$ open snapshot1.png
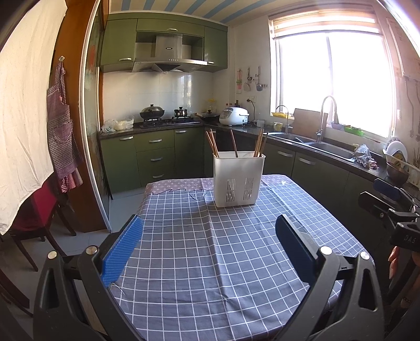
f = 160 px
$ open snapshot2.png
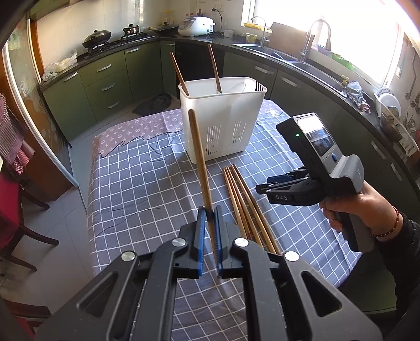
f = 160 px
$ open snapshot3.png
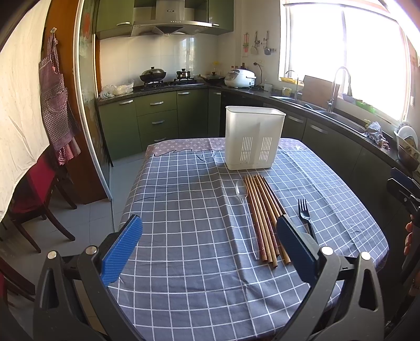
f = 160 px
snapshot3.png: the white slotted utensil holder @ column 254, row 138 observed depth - 14.5 inches.
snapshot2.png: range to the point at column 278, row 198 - 7.9 inches.
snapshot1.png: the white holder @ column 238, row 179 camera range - 17.5 inches.
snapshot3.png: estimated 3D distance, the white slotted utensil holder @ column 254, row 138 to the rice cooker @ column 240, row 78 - 54.8 inches.
